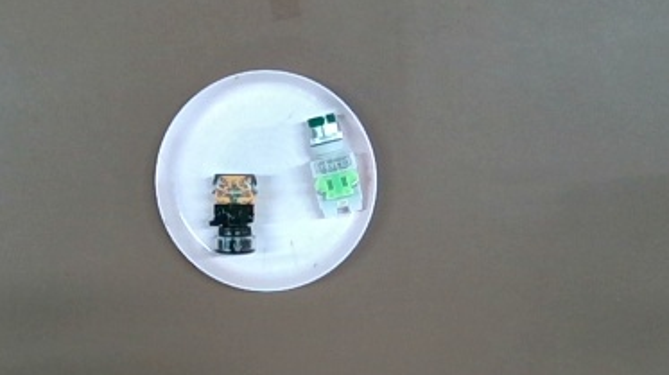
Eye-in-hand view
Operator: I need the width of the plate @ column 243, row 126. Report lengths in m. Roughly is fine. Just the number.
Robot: 0.19
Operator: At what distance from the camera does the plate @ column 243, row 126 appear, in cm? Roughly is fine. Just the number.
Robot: 59
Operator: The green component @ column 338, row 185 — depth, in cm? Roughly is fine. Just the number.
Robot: 57
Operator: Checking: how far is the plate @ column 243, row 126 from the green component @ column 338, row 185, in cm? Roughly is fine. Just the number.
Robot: 10
